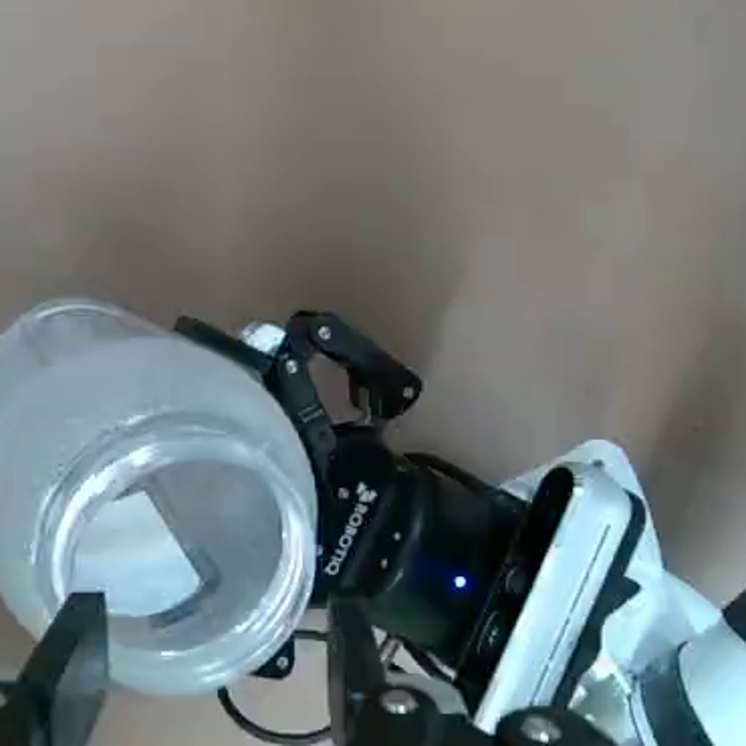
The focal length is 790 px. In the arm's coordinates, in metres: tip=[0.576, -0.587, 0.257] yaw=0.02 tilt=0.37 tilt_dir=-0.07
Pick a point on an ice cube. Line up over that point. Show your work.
Ice cube: at (142, 555)
Spot straight below the gripper: (180, 571)
Gap right in the image ≈ -0.009 m
Gap up in the image ≈ 0.004 m
Image right, in the arm's axes = (cos(yaw), sin(yaw)) = (cos(0.02), sin(0.02)) = (1.000, 0.020)
Image up, in the arm's axes = (-sin(yaw), cos(yaw)) = (-0.020, 1.000)
Move = gap right · image right + gap up · image up = -0.009 · (1.000, 0.020) + 0.004 · (-0.020, 1.000) = (-0.009, 0.004) m
Goal = tip + move = (0.576, -0.587) + (-0.009, 0.004) = (0.567, -0.583) m
Length of the move = √((-0.009)² + 0.004²) = 0.010 m
Lined up to begin with (within 0.02 m)? 0.010 < 0.02, so yes
